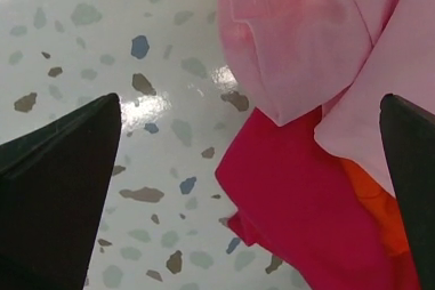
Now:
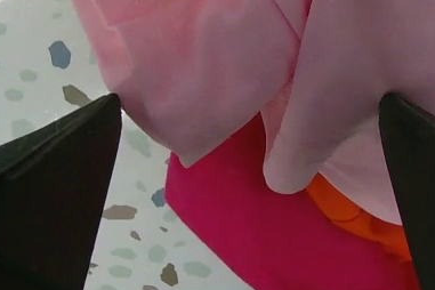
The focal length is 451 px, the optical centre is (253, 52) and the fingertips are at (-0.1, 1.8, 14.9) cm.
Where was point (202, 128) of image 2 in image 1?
[299, 97]
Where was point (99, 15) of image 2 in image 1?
[231, 10]
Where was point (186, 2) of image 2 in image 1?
[288, 13]
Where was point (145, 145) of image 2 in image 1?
[188, 135]
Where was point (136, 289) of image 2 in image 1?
[140, 273]
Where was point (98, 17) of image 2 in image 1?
[229, 12]
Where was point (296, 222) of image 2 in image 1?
[330, 195]
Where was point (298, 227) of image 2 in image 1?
[331, 200]
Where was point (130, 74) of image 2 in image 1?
[254, 54]
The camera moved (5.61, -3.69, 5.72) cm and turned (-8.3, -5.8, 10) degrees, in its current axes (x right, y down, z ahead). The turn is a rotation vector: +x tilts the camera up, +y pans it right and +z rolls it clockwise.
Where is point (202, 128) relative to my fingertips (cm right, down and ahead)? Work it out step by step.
In image 1: (299, 97)
Lens distortion: small
With the camera's turn undone = (299, 97) rotated by (8.3, 5.8, -10) degrees = (347, 19)
Shift in x = 347 - 202 = 145 px
Pixels from centre = 347 - 253 = 94 px
Depth = (focal length * move right - pixels from centre * move ahead) / shift = (451 * 5.61 - 94 * 5.72) / 145 = (2530.11 - 537.68) / 145 = 1992.43 / 145 = 13.7 cm
Right of the camera = (x - centre x) * depth / focal length = (202 - 253) * 13.7 / 451 = -1.5 cm
Down from the camera = (y - centre y) * depth / focal length = (128 - 52) * 13.7 / 451 = 2.3 cm
From the fingertips = (right, down, depth) - fingertips = (-1.5, 2.3, 13.7) - (-0.1, 1.8, 14.9) = (-1.4, 0.5, -1.2) cm
Would the fingertips close on that exact spot? yes
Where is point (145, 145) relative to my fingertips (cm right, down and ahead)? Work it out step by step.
In image 1: (188, 135)
Lens distortion: small
With the camera's turn undone = (188, 135) rotated by (8.3, 5.8, -10) degrees = (244, 74)
Shift in x = 244 - 145 = 99 px
Pixels from centre = 244 - 253 = -9 px
Depth = (focal length * move right - pixels from centre * move ahead) / shift = (451 * 5.61 - (-9) * 5.72) / 99 = (2530.11 - (-51.48)) / 99 = 2581.59 / 99 = 26.1 cm
Right of the camera = (x - centre x) * depth / focal length = (145 - 253) * 26.1 / 451 = -6.3 cm
Down from the camera = (y - centre y) * depth / focal length = (145 - 52) * 26.1 / 451 = 5.4 cm
From the fingertips = (right, down, depth) - fingertips = (-6.3, 5.4, 26.1) - (-0.1, 1.8, 14.9) = (-6.2, 3.6, 11.2) cm
Would the fingertips close on that exact spot? no
